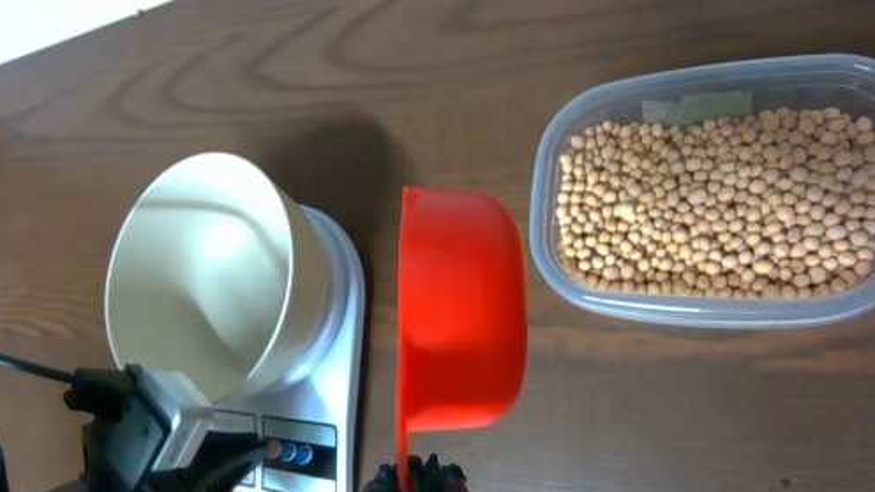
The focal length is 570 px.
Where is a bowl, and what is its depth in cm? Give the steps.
Location: (851, 82)
Opposite edges: (732, 62), (732, 327)
Span in the image = 327 - 62 = 265 px
True span ≈ 12.3 cm
Depth = focal length * true span / span in the image = 570 * 12.3 / 265 = 26.5 cm
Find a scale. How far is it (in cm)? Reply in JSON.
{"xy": [299, 413], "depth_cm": 41.0}
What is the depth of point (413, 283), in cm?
9.8
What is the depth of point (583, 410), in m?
0.340
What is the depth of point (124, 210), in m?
0.571
